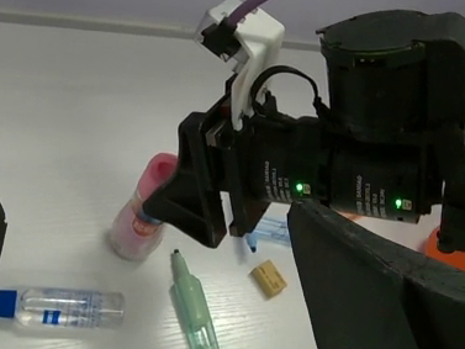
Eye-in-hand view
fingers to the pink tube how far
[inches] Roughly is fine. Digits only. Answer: 11
